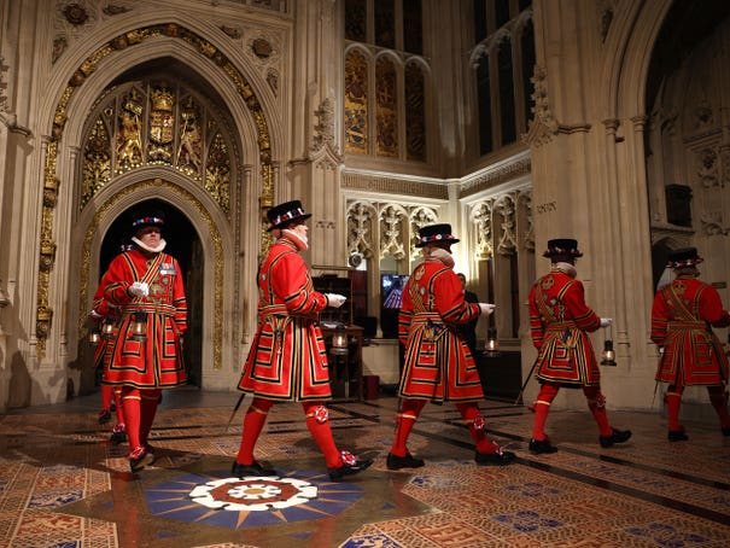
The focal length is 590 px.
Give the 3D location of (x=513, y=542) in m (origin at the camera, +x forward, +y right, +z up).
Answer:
(2.52, 0.63, -1.15)

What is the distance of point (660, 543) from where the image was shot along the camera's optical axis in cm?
252

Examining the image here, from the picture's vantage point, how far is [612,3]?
313 inches

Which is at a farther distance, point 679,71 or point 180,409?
point 679,71

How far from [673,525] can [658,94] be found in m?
8.50

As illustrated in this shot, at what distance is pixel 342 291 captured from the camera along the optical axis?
913 centimetres

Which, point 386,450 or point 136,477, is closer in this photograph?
point 136,477

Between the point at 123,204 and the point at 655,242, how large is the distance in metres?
8.63

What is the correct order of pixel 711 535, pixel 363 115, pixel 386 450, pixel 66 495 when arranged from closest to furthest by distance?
pixel 711 535
pixel 66 495
pixel 386 450
pixel 363 115

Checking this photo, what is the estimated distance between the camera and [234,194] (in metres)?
10.5

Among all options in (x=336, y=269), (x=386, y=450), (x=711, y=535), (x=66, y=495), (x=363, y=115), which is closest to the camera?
(x=711, y=535)

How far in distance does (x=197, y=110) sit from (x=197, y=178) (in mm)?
1256

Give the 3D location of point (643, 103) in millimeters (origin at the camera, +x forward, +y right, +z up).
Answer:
(7695, 3628, 2223)

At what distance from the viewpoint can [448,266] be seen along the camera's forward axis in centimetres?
408

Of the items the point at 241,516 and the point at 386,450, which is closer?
the point at 241,516

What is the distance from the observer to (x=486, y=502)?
313cm

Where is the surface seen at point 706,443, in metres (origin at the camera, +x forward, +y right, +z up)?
(4.93, 2.84, -1.41)

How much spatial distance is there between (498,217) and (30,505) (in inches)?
358

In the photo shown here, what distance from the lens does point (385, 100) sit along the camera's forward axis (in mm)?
11821

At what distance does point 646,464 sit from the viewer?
410cm

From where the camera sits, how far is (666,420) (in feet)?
20.6

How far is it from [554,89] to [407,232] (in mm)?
4090

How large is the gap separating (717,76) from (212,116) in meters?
8.39
